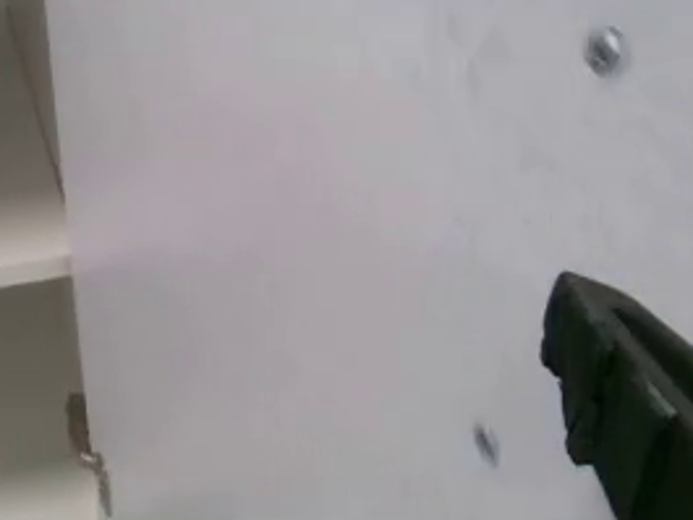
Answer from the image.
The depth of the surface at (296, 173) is 253 mm.
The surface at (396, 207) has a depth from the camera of 216 mm.
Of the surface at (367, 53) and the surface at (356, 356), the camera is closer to the surface at (367, 53).
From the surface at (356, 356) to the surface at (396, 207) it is 51 mm.
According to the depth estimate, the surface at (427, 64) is 194 mm from the camera.
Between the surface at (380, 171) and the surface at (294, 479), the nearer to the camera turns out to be the surface at (380, 171).
